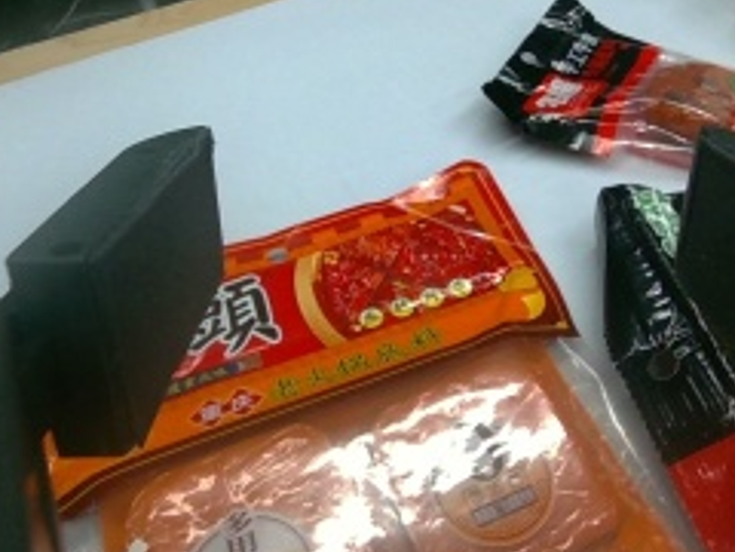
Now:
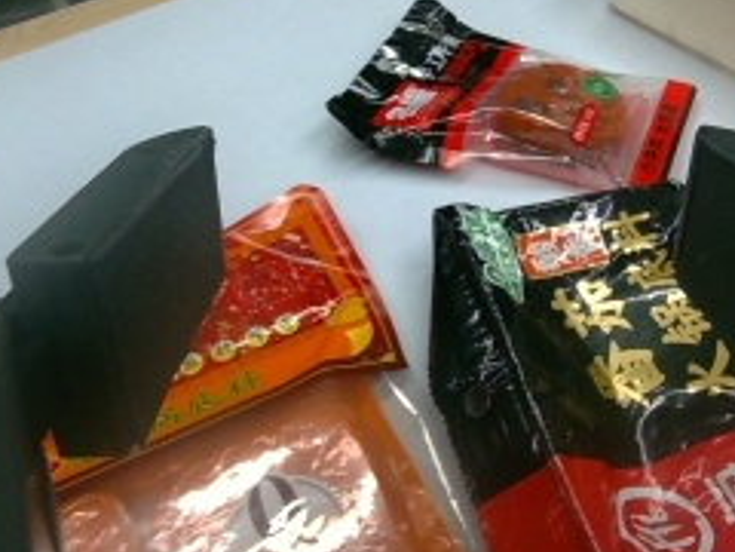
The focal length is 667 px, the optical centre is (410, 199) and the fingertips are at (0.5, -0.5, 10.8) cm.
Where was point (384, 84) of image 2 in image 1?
[530, 75]
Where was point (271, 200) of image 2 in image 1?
[434, 174]
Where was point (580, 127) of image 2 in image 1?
out of view
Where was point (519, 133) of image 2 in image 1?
[671, 125]
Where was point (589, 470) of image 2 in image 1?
out of view
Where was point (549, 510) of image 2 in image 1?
out of view
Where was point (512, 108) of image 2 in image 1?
[667, 101]
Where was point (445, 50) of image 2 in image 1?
[585, 47]
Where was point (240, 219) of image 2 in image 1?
[402, 191]
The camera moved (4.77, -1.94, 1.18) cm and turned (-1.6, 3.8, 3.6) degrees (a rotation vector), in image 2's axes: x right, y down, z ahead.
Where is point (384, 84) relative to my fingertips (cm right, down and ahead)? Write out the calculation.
Match in image 1: (530, 75)
Lens distortion: small
Corrected for the turn = (530, 75) rotated by (1.6, -3.8, -3.6) degrees = (477, 51)
Disparity in x = 477 - 384 = 93 px
Pixels from centre = 477 - 410 = 67 px
Depth = (focal length × move right - pixels from centre × move ahead) / disparity = (667 × 4.77 - 67 × 1.18) / 93 = (3181.59 - 79.06) / 93 = 3102.53 / 93 = 33.4 cm
Right of the camera = (x - centre x) × depth / focal length = (384 - 410) × 33.4 / 667 = -1.3 cm
Down from the camera = (y - centre y) × depth / focal length = (84 - 199) × 33.4 / 667 = -5.8 cm
Offset = (right, down, depth) - fingertips = (-1.3, -5.8, 33.4) - (0.5, -0.5, 10.8) = (-1.8, -5.3, 22.6) cm
Between the fingers? no
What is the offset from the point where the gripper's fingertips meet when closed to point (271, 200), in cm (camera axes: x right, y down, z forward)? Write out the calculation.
Match in image 1: (434, 174)
Lens distortion: small
Corrected for the turn = (434, 174) rotated by (1.6, -3.8, -3.6) degrees = (388, 155)
Disparity in x = 388 - 271 = 117 px
Pixels from centre = 388 - 410 = -22 px
Depth = (focal length × move right - pixels from centre × move ahead) / disparity = (667 × 4.77 - (-22) × 1.18) / 117 = (3181.59 - (-25.96)) / 117 = 3207.55 / 117 = 27.4 cm
Right of the camera = (x - centre x) × depth / focal length = (271 - 410) × 27.4 / 667 = -5.7 cm
Down from the camera = (y - centre y) × depth / focal length = (200 - 199) × 27.4 / 667 = 0.0 cm
Offset = (right, down, depth) - fingertips = (-5.7, 0.0, 27.4) - (0.5, -0.5, 10.8) = (-6.2, 0.5, 16.6) cm
Between the fingers? no
